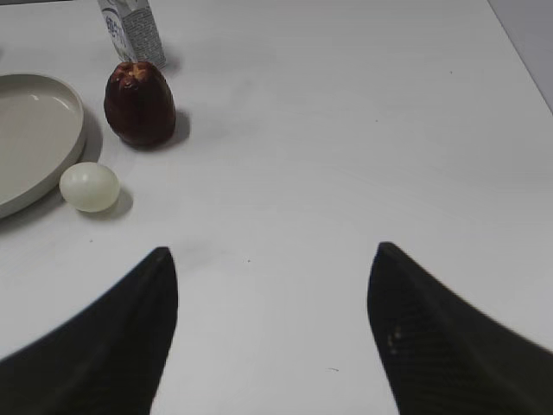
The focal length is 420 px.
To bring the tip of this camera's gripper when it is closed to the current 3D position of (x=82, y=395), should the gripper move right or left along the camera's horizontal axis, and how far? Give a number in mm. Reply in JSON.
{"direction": "left", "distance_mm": 27}

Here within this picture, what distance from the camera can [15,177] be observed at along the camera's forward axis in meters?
0.434

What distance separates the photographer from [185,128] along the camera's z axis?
47.6 centimetres

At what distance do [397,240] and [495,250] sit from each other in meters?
0.082

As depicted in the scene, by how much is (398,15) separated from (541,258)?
0.374 meters

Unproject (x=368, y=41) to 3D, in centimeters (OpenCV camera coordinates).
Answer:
(11.7, -19.6, 55.3)

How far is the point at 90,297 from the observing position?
14.36 inches

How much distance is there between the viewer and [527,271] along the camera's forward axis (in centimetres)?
35.3

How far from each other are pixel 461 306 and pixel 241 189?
34.3cm

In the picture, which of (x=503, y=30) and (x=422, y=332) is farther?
(x=503, y=30)

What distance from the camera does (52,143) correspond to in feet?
1.499

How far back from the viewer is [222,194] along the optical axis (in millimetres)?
419

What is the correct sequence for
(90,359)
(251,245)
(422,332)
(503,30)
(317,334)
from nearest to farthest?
(90,359), (422,332), (317,334), (251,245), (503,30)

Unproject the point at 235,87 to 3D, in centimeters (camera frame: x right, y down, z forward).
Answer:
(-5.2, -12.6, 51.2)

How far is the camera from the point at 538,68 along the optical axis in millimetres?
499

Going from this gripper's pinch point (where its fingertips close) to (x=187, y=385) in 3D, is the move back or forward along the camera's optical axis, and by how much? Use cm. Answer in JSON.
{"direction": "forward", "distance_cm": 19.7}

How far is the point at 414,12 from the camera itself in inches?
23.00

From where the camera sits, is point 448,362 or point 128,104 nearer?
point 448,362

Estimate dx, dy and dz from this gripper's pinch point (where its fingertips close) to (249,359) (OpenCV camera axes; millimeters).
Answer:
(-21, 102, 204)

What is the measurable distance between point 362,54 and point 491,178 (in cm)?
22.6

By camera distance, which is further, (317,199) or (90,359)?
(317,199)

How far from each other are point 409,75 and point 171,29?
32.9 cm

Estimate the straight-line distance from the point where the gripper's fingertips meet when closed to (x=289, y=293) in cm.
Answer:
24.0

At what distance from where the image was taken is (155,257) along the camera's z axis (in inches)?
4.27

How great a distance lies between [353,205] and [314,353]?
142mm

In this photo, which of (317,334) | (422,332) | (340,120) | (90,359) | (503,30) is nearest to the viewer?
(90,359)

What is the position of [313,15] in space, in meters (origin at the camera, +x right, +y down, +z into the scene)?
(0.049, -0.247, 0.596)
